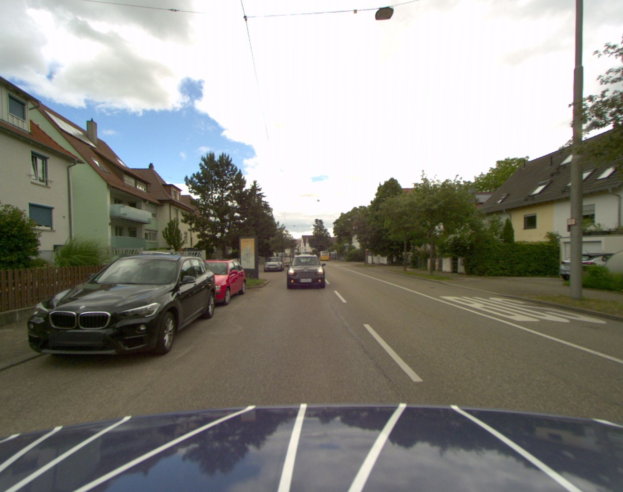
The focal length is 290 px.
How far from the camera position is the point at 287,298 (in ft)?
36.0

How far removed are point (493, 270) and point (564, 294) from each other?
676 centimetres

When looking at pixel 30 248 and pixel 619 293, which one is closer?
pixel 30 248

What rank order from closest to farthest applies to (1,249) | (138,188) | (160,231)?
(1,249) → (138,188) → (160,231)

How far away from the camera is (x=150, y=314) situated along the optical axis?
170 inches

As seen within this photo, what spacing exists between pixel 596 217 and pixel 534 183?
9086 mm

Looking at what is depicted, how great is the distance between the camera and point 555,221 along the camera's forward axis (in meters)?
24.0

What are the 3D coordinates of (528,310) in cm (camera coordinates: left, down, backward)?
(-682, 208, -940)

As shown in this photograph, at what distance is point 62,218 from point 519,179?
4061cm

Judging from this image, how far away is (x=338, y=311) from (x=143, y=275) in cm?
539

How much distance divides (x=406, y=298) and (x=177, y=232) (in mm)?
29780

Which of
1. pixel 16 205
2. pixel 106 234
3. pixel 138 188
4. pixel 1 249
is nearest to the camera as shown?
pixel 1 249

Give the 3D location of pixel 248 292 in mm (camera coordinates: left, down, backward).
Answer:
(2864, 2104, -12935)

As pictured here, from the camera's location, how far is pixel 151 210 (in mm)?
32597

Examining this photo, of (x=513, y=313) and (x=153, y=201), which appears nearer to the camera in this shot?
(x=513, y=313)

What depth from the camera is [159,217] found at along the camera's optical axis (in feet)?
113

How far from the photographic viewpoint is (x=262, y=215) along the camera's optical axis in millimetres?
58532

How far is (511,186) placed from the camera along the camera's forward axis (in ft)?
107

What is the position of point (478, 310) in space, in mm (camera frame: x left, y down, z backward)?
(-5139, 2026, -9192)

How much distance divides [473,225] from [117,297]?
18664 mm

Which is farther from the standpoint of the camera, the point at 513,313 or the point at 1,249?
the point at 513,313

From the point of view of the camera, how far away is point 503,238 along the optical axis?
1962 cm

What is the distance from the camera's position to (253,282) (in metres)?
14.5
